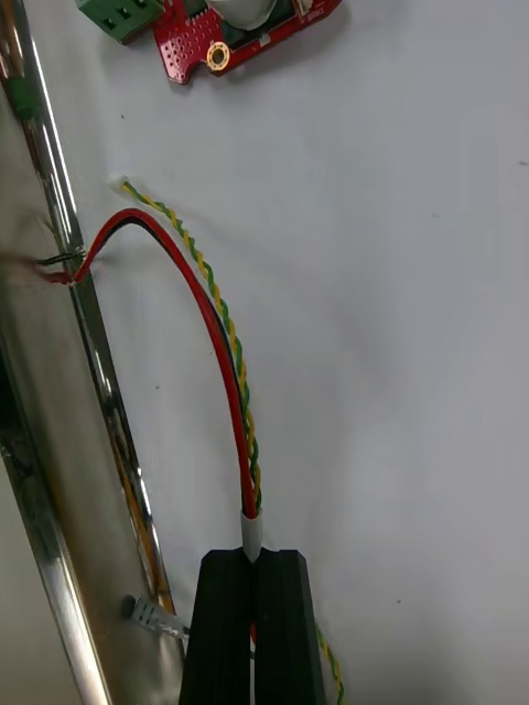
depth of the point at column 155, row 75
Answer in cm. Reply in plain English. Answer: It's about 11.3 centimeters away.
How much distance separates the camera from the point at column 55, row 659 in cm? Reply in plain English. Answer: The depth is 17.6 centimeters.
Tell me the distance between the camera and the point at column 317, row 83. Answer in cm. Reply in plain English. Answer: That's 10.7 centimeters.
